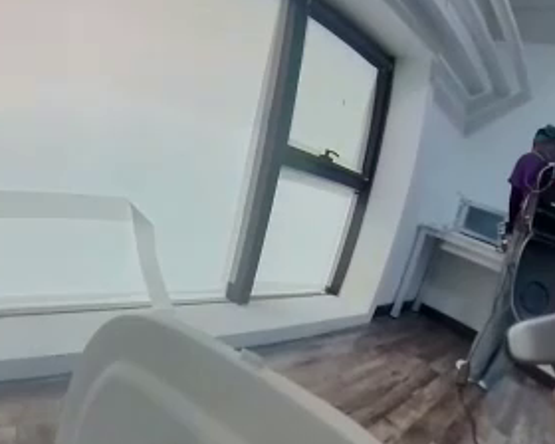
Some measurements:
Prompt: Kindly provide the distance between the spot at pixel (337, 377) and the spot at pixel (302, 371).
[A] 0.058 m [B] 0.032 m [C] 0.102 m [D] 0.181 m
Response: D

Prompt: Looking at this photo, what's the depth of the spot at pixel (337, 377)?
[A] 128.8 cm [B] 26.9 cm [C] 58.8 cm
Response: A

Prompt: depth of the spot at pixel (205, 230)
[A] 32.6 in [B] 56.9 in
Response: B

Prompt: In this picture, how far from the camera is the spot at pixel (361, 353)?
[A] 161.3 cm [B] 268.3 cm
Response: A

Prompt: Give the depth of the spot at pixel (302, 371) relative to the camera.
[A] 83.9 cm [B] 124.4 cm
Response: B

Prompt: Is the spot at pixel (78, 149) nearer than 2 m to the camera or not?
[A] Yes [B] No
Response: A

